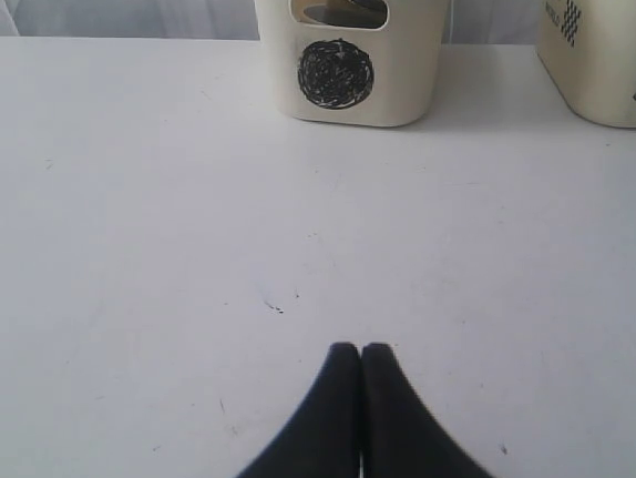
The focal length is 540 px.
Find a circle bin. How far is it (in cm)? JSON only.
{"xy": [352, 59], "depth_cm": 45.2}
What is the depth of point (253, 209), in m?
0.407
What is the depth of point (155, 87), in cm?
57.0
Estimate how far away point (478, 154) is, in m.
0.476
